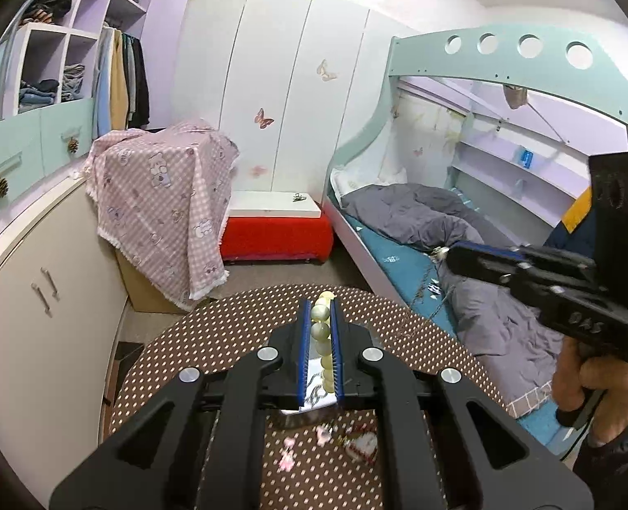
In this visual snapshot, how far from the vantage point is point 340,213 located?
1508mm

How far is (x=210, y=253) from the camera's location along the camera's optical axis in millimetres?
905

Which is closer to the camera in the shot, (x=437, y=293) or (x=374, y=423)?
(x=374, y=423)

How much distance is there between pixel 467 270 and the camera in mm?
124

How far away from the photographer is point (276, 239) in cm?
147.5

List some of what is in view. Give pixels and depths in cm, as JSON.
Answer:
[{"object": "bed", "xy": [401, 260], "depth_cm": 113.0}, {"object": "red-edged trinket", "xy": [362, 445], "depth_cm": 22.7}]

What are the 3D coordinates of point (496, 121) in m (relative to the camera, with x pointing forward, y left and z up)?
(1.392, -1.426, 1.029)

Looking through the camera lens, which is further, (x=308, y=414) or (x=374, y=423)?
(x=374, y=423)

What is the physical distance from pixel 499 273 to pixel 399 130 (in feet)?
6.04

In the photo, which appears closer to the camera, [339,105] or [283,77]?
[283,77]

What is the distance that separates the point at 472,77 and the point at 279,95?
3.566 feet

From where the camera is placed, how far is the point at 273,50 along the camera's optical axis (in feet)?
3.69

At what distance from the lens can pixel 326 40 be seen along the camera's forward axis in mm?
1149

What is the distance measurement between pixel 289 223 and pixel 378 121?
0.94 m

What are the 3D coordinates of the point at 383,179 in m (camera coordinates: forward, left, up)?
(1.787, -0.514, 0.558)

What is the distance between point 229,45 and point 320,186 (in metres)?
1.15

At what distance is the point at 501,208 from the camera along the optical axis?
58.44 inches

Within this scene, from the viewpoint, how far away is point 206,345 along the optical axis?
0.32m
